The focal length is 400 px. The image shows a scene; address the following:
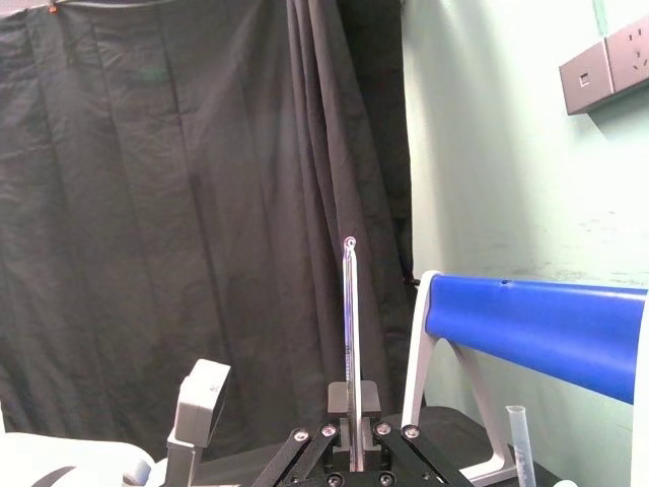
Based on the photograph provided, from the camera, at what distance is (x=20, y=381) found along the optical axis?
113.4 cm

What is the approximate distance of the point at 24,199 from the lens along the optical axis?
114.7cm

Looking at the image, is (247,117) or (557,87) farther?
(247,117)

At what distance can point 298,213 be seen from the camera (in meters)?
1.122

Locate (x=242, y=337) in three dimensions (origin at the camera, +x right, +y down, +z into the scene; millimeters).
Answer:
(-246, 251, 1148)

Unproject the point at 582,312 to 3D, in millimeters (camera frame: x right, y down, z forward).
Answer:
(177, 44, 276)

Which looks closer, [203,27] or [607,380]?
[607,380]

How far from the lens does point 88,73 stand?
3.771 feet

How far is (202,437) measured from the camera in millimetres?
256

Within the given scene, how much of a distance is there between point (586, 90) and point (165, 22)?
1107mm

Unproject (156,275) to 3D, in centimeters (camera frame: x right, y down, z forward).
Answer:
(-49.4, 7.3, 114.5)

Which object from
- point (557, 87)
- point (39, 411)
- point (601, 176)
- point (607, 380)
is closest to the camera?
point (607, 380)

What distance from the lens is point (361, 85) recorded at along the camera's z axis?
1.160m

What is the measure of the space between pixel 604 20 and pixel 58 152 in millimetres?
1327

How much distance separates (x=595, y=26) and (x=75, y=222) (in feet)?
4.248

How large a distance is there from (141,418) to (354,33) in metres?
1.276

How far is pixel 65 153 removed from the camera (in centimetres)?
114.7

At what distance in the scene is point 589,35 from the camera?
0.644m

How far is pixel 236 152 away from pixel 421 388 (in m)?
0.890

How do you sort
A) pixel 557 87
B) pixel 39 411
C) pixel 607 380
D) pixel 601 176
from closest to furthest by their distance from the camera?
1. pixel 607 380
2. pixel 601 176
3. pixel 557 87
4. pixel 39 411

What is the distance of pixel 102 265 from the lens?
1.143m

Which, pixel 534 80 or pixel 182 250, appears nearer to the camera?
pixel 534 80

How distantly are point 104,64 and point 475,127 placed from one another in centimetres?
105.2
